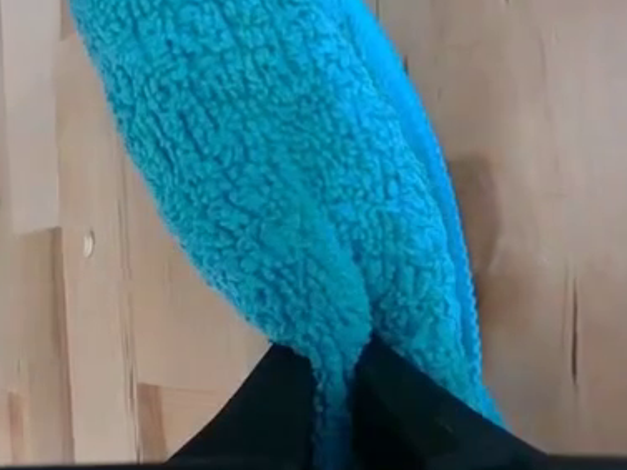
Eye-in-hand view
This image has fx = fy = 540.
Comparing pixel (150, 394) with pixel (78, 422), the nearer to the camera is pixel (150, 394).
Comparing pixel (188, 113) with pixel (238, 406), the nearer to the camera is pixel (238, 406).
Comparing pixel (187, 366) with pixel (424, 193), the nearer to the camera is pixel (424, 193).
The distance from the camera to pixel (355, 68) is 10.6 centimeters.
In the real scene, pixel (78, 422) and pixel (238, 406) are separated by 14.3 centimeters, point to point.
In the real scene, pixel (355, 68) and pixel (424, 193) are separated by 2.8 centimeters, point to point.
